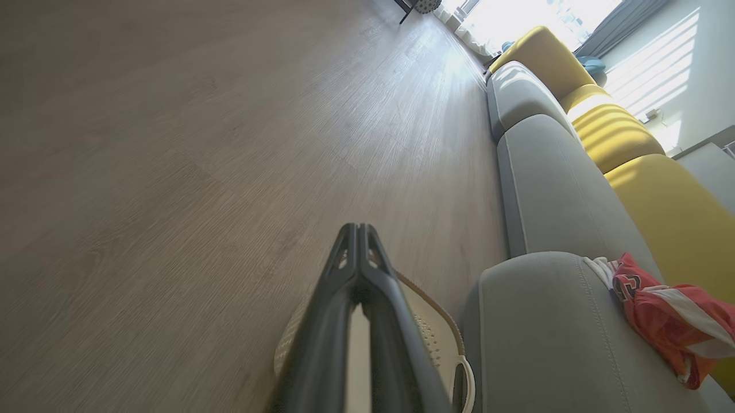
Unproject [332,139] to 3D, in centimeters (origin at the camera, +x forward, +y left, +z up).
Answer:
(86.7, 10.1, 18.1)

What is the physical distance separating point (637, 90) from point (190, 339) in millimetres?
3473

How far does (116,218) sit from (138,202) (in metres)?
0.042

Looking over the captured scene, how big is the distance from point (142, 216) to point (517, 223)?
3.967 ft

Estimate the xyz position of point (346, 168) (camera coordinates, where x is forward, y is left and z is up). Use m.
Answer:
(0.829, 0.056, 0.086)

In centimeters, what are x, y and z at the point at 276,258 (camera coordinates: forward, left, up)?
(55.3, 17.6, -12.1)

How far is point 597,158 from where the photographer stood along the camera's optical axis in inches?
68.54

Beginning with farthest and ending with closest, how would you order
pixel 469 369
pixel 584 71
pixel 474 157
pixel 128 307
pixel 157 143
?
pixel 584 71 > pixel 474 157 > pixel 157 143 > pixel 469 369 > pixel 128 307

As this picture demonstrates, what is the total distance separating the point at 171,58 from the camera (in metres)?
0.668

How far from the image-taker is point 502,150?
1.617 m

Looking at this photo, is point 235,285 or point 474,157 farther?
point 474,157

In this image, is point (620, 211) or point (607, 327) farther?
point (620, 211)

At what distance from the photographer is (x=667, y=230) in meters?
1.180

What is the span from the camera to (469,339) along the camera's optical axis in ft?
2.104

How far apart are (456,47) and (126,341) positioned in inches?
138.59

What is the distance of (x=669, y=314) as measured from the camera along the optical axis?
43.6 cm

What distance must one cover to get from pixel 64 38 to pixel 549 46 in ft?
10.441

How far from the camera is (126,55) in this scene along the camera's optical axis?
60.1 centimetres

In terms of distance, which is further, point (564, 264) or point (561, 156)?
point (561, 156)

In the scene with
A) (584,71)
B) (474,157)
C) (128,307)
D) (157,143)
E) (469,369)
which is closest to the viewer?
(128,307)

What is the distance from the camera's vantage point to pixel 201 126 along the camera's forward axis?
0.616 m

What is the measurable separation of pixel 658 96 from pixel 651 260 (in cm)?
202.0

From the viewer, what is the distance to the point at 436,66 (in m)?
2.083
